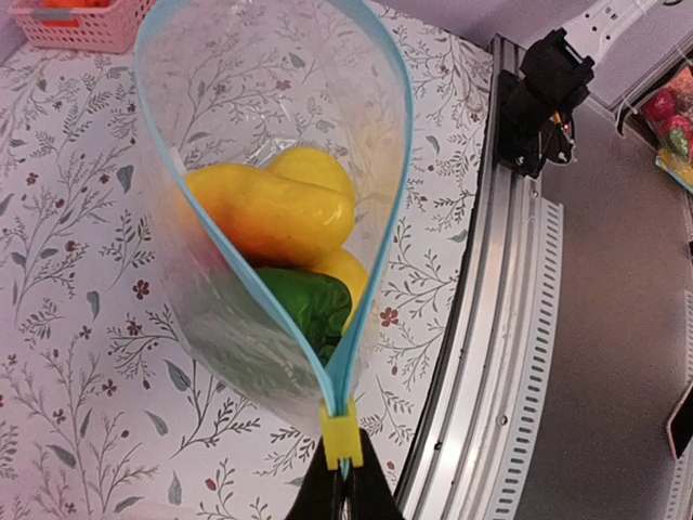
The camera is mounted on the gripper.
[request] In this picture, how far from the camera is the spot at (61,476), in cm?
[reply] 22 centimetres
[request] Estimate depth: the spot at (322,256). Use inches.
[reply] 8 inches
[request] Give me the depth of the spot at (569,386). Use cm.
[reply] 35 centimetres
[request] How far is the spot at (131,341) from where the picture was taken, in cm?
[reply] 28 centimetres
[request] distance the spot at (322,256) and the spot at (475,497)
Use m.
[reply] 0.28 metres
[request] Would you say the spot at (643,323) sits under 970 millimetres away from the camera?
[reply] yes
